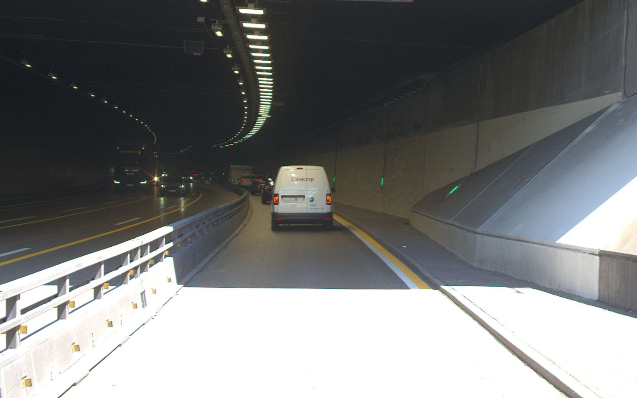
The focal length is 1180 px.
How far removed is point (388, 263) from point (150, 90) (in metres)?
35.7

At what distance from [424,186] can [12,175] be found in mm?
35375

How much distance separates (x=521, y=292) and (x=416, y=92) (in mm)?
28135

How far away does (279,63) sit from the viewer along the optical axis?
36.3 m

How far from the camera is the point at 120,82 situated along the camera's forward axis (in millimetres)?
49748

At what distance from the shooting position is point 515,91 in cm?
2824

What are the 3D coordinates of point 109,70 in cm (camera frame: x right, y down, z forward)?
(-780, -478, 4407)

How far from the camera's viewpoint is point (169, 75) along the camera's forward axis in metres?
44.6

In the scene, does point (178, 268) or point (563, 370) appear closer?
point (563, 370)

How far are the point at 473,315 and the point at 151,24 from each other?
57.2ft

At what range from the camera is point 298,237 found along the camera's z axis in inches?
1151

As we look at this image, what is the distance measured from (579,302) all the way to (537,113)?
461 inches

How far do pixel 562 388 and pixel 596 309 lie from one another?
5029 millimetres

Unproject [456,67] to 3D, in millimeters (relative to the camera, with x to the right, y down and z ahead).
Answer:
(4107, -3897, 35094)

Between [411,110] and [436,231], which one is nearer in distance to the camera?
[436,231]

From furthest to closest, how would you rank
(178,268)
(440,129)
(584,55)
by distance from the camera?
(440,129) > (584,55) > (178,268)

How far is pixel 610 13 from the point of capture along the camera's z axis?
21.1 m

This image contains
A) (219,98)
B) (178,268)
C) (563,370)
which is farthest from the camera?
(219,98)

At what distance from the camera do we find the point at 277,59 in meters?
34.3

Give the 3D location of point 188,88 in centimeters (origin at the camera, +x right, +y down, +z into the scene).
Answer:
(-562, -477, 5105)

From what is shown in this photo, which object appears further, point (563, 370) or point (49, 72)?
point (49, 72)

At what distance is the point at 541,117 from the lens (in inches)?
1010

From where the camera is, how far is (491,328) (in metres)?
12.2
